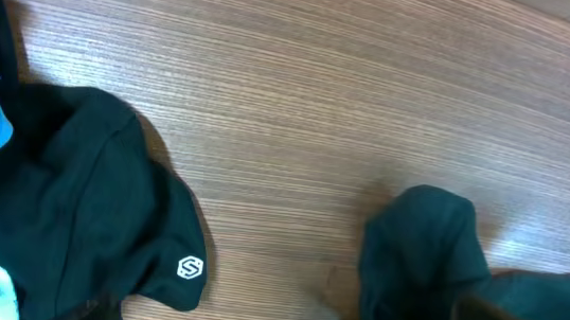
(1) fingertips to the right of the dark fabric @ (423, 266)?
Solution: No
(2) In comparison with the dark fabric @ (423, 266), is the logo @ (190, 265) positioned left or right in the photo?
Solution: Left
